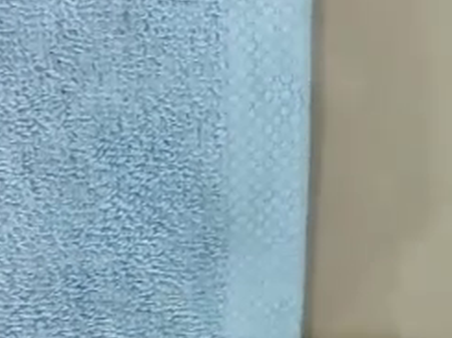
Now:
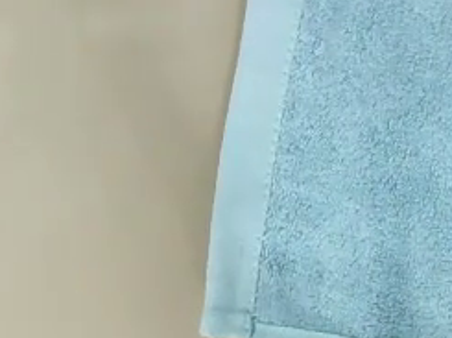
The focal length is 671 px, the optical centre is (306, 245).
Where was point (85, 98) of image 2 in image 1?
out of view
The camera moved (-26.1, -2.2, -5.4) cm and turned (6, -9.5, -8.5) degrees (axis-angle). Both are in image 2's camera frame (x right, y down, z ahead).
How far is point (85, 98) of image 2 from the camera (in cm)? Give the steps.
In image 1: out of view, so can't triangulate
Depth ≈ 21.7 cm
